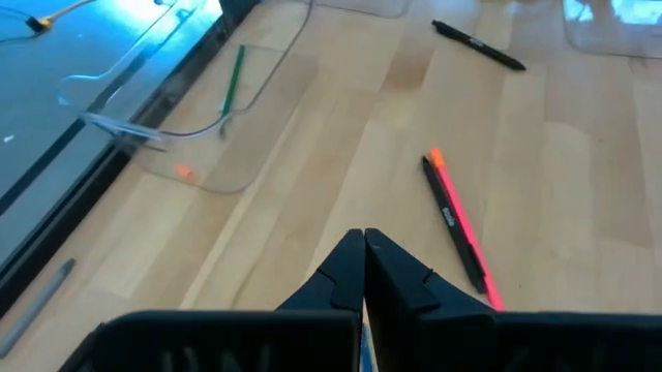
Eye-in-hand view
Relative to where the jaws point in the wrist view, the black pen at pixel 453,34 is 10.0 centimeters up.
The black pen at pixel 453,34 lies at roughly 45.6 centimeters from the camera.
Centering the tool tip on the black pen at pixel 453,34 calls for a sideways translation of 15.2 centimeters right.
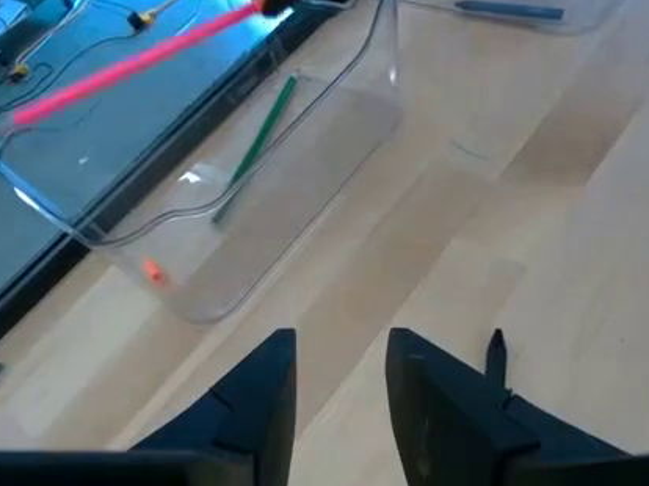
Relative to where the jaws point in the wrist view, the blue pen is 11.3 centimeters up.
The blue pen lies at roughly 40.3 centimeters from the camera.
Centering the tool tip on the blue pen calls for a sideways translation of 18.4 centimeters right.
